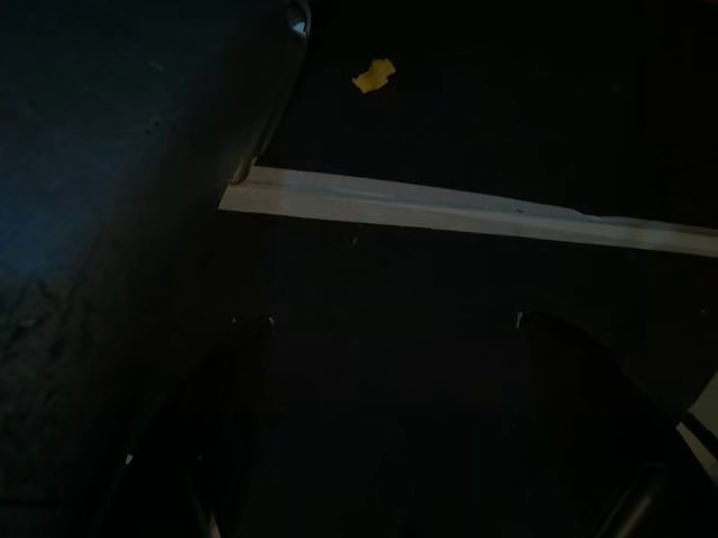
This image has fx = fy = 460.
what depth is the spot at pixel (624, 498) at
2.7 inches

